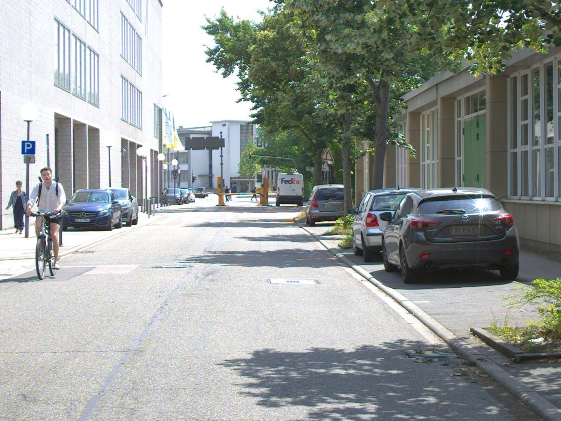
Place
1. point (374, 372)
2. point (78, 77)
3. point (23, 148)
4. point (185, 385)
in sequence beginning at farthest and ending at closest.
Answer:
point (78, 77)
point (23, 148)
point (374, 372)
point (185, 385)

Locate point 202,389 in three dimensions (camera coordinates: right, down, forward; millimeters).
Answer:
(-589, 1336, 9029)

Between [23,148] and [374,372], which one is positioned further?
[23,148]

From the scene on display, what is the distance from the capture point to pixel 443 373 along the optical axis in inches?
402

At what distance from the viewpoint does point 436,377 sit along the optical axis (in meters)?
9.90

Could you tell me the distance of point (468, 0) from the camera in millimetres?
12620

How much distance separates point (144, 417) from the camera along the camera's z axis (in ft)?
26.1

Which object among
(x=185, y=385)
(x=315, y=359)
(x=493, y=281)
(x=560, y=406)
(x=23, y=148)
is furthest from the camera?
(x=23, y=148)

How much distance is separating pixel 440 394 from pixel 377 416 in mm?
1079

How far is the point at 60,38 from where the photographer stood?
51.4 metres

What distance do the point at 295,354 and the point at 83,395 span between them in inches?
113

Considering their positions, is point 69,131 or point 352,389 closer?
point 352,389

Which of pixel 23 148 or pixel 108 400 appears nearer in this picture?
pixel 108 400

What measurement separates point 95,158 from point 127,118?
1468 centimetres

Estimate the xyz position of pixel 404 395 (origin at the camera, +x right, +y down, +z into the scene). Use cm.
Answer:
(92, 137, 897)

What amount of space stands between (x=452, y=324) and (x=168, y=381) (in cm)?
497

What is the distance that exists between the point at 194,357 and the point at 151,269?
11731 millimetres

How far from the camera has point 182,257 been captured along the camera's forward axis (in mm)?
25967

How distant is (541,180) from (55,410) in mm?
21143

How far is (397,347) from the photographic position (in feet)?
38.6

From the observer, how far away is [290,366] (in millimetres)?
10302

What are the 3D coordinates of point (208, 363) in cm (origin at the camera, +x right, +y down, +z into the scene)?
(-62, 131, 1035)

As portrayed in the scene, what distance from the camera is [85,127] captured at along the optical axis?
205ft
